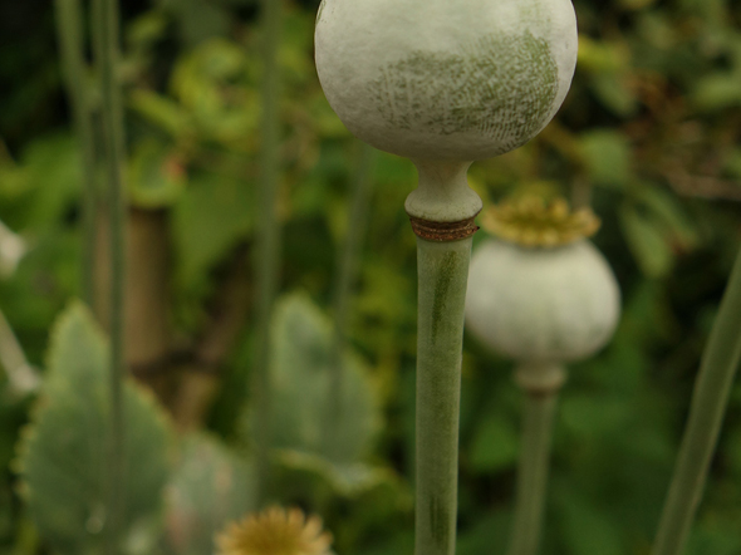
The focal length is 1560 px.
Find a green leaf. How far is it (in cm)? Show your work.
Pixel: (83, 442)
Endpoints: (83, 304), (92, 550)
Size in pixels = sqrt((92 - 83)^2 + (550 - 304)^2) = 246 px
Actual size ≈ 7.8 cm
Distance from the camera = focal length * actual size / size in pixels = 1560 * 7.8 / 246 = 49.5 cm
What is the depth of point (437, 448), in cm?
25.8
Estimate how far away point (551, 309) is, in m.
0.370
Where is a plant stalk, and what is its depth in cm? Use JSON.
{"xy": [112, 96], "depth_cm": 38.3}
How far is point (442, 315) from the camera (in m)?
0.252
